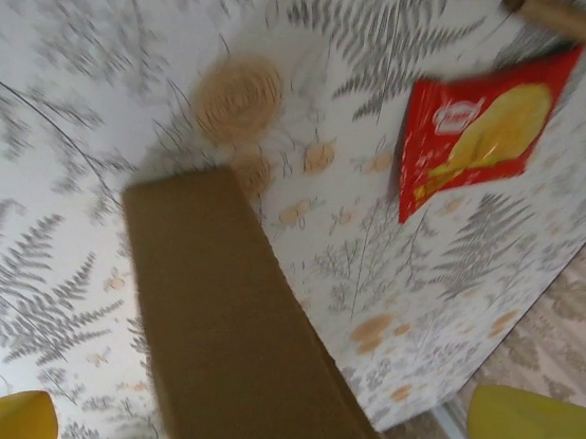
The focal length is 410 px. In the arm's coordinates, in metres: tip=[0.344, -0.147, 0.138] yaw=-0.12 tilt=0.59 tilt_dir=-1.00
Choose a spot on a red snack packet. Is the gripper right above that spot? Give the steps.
Red snack packet: pixel (474, 129)
Spot straight below the gripper: (135, 127)
Gap right in the image: about 0.166 m
Gap up in the image: about -0.033 m
Image right, in the arm's axes = (cos(yaw), sin(yaw)) = (cos(-0.12), sin(-0.12)) = (0.993, -0.120)
Image up, in the arm's axes = (-sin(yaw), cos(yaw)) = (0.120, 0.993)
Move = gap right * image right + gap up * image up = 0.166 * (0.993, -0.120) + (-0.033) * (0.120, 0.993) = (0.161, -0.053) m
Goal = tip + move = (0.344, -0.147) + (0.161, -0.053) = (0.505, -0.200) m
Distance to move = sqrt(0.161^2 + (-0.053)^2) = 0.169 m
Lined up (within 0.02 m)? 0.169 >= 0.02, so no
